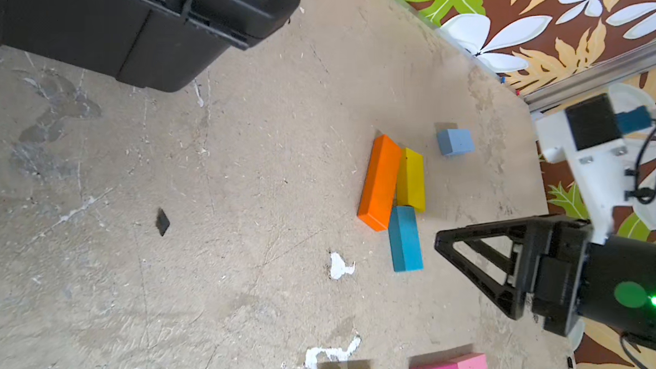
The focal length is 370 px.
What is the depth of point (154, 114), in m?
0.240
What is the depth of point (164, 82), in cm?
23.0
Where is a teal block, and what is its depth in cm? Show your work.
Position in the image: (403, 233)
Edges: (400, 206), (409, 270)
Apparent span = √((409 - 400)² + (270 - 206)²) = 65 px
Real span ≈ 6.0 cm
Distance = focal length · real span / apparent span = 370 · 6.0 / 65 = 34.2 cm
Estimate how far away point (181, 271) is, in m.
0.231
